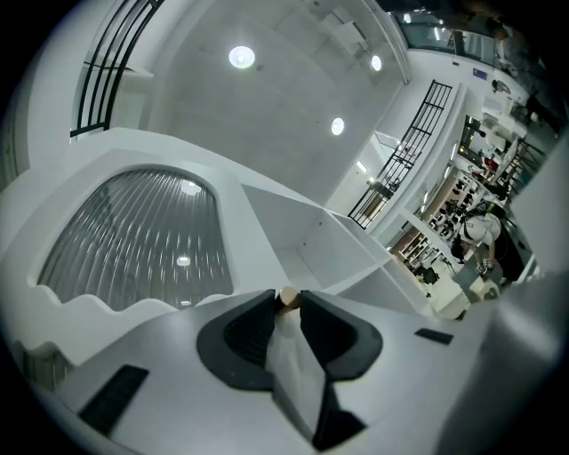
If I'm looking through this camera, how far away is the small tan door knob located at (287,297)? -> I'd estimate 10.2 centimeters.
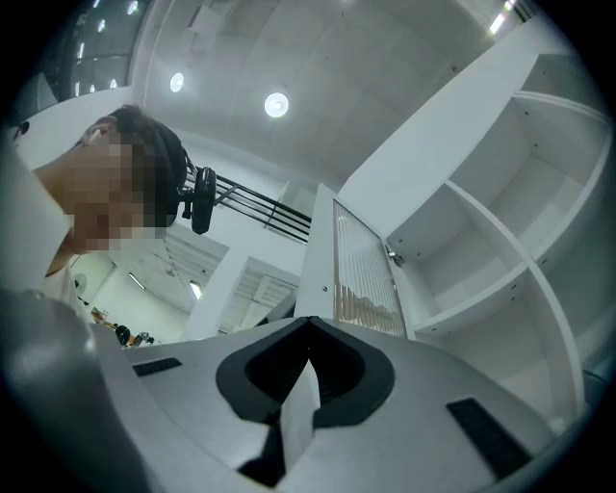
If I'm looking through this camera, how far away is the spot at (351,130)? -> I'd estimate 324.0 centimeters.
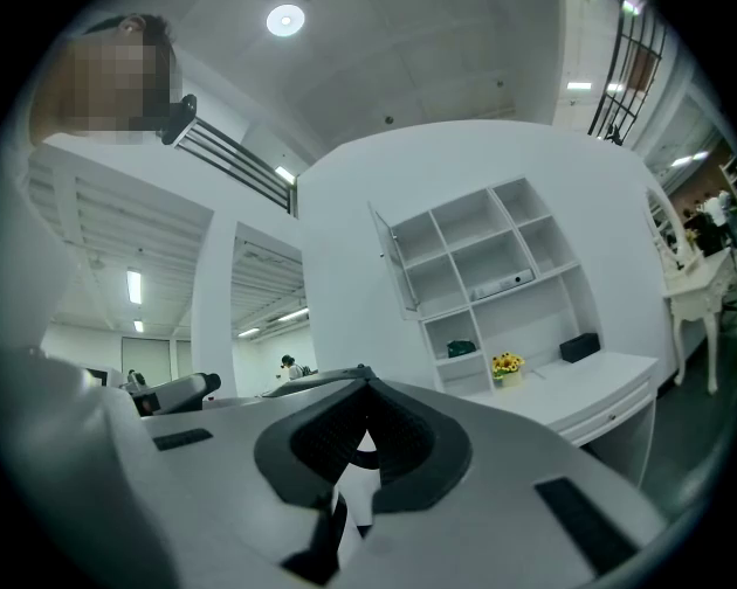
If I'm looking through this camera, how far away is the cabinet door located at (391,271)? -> I'd estimate 78.4 centimeters.
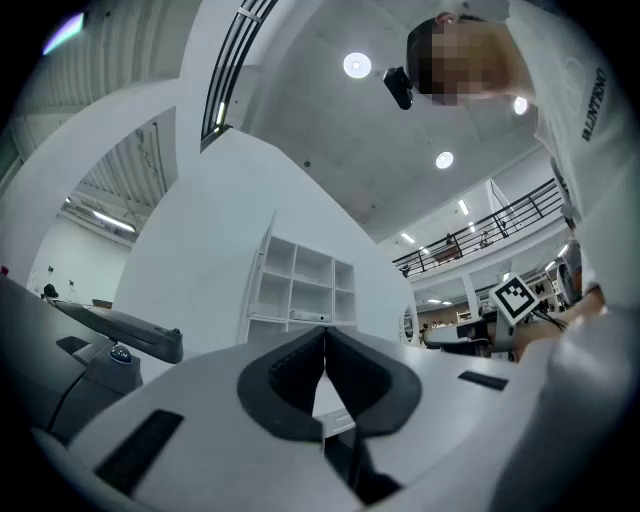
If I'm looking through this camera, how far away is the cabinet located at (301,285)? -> I'd estimate 130.9 centimeters.
